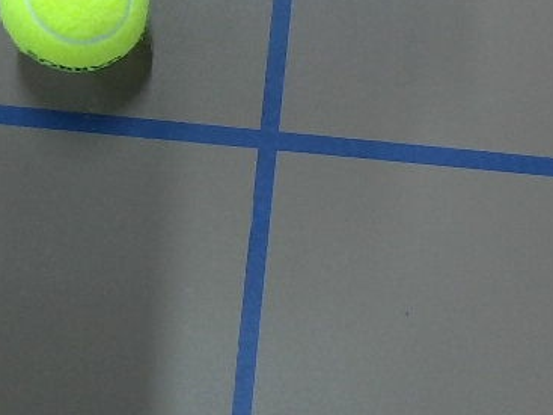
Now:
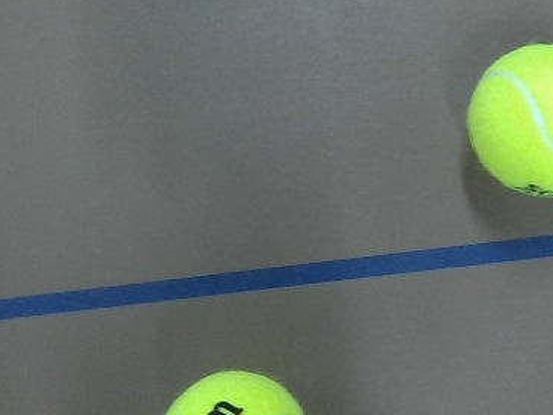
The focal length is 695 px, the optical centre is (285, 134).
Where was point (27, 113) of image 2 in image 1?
out of view
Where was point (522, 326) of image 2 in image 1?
[35, 187]
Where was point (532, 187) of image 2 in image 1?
[28, 52]
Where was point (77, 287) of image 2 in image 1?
out of view
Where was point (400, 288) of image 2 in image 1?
out of view
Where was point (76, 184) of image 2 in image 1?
out of view
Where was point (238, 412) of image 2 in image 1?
out of view
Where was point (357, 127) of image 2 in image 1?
out of view
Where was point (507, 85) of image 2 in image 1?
out of view
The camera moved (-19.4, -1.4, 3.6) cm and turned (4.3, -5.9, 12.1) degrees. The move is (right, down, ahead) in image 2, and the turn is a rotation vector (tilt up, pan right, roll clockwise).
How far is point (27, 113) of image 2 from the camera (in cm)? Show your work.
In image 1: out of view, so can't triangulate
Depth by eye ≈ 36.2 cm
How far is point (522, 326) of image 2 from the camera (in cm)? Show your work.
In image 1: (35, 187)
Lens distortion: small
Corrected for the turn = (35, 187) rotated by (-4.3, 5.9, -12.1) degrees = (132, 280)
Shift in x = 132 − 522 = -390 px
Pixels from centre = 132 − 285 = -153 px
Depth = (focal length × move right − pixels from centre × move ahead) / shift = (695 × (-19.4) − (-153) × 3.6) / (-390) = (-13483 − (-550.8)) / (-390) = -12932.2 / (-390) = 33.2 cm
